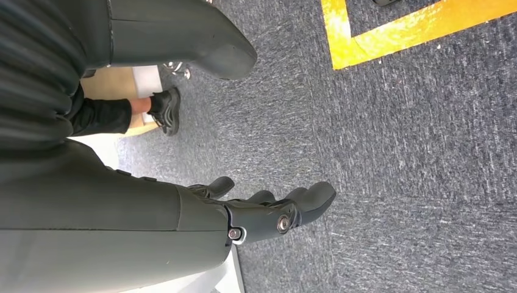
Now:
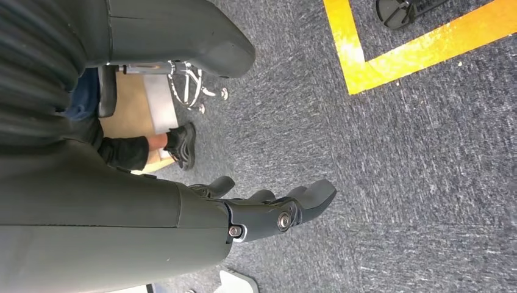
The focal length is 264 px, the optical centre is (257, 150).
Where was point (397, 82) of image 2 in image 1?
[379, 60]
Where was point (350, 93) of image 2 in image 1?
[334, 68]
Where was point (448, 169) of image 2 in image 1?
[417, 147]
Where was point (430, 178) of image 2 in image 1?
[400, 154]
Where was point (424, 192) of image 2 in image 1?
[394, 167]
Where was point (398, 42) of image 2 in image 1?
[384, 19]
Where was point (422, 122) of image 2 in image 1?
[399, 101]
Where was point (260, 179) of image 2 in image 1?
[242, 148]
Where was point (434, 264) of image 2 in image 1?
[396, 231]
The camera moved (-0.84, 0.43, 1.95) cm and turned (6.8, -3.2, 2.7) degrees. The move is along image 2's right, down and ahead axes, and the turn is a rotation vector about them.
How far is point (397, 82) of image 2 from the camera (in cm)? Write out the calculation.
Match in image 1: (379, 60)
Lens distortion: small
Without the rotation = (379, 60) rotated by (-6.8, 3.2, -2.7) degrees = (389, 86)
Parallax in x = 389 - 397 = -8 px, too small to triangulate
Estimated depth ≈ 61.2 cm
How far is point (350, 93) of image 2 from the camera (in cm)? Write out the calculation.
Match in image 1: (334, 68)
Lens distortion: small
Without the rotation = (334, 68) rotated by (-6.8, 3.2, -2.7) degrees = (344, 96)
Parallax in x = 344 - 350 = -6 px, too small to triangulate
Estimated depth ≈ 71.5 cm
